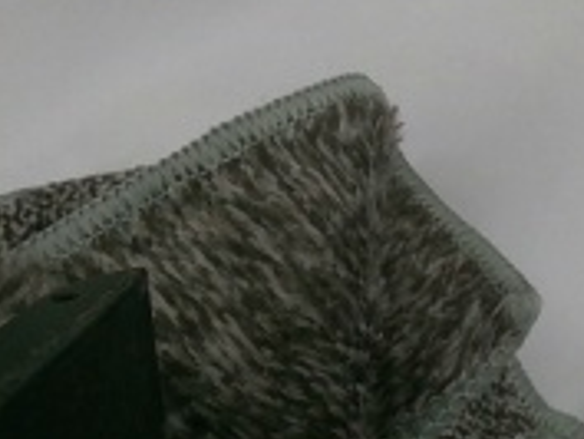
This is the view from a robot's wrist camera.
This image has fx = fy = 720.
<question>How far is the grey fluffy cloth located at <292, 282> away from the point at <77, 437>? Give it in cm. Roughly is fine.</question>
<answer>about 6 cm</answer>
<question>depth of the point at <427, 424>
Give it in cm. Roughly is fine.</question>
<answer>about 13 cm</answer>
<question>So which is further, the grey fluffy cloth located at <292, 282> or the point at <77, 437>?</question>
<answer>the grey fluffy cloth located at <292, 282></answer>
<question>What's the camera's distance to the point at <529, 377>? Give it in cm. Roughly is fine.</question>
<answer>about 14 cm</answer>
